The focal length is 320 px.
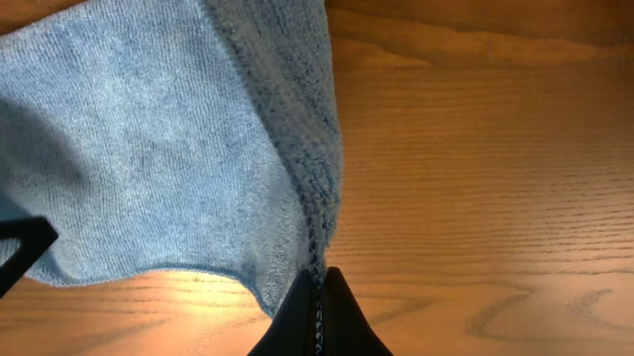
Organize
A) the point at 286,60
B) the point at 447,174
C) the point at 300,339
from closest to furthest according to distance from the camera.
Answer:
the point at 300,339 < the point at 286,60 < the point at 447,174

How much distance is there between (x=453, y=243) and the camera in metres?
0.243

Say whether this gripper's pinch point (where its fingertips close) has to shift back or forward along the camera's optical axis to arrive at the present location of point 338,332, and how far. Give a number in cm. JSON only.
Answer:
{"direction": "back", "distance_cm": 3.2}

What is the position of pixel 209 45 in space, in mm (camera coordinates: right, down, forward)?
(-55, -68, 167)

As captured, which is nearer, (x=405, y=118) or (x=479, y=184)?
(x=405, y=118)

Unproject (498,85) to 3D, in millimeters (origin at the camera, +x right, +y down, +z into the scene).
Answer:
(121, -60, 208)

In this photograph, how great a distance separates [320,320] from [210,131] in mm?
141

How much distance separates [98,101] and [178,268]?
0.113 m

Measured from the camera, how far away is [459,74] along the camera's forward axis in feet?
0.668

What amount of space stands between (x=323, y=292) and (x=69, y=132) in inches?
7.14

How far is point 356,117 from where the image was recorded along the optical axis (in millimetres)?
206

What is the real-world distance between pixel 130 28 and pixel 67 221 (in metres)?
0.122

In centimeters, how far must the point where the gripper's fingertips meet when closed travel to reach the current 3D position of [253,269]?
11.9

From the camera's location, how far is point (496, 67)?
204 millimetres

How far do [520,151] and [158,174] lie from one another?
0.792 feet

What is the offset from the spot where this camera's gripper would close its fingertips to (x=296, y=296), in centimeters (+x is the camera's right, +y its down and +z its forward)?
(-0.4, -0.6, -1.7)

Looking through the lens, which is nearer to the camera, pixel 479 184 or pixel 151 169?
pixel 151 169

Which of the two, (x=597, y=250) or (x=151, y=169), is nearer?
(x=151, y=169)

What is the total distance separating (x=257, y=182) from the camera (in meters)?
0.186

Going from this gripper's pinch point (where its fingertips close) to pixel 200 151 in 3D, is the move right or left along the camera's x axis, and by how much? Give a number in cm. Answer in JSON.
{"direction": "left", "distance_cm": 6.6}

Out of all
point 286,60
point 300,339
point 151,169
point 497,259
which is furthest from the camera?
point 497,259

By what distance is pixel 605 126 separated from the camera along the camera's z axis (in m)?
0.225

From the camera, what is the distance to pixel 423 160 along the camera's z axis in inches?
8.66

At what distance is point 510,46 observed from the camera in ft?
0.659

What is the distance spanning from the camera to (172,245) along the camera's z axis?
0.205 metres

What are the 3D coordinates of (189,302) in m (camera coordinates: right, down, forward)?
(-0.092, 0.093, 0.237)
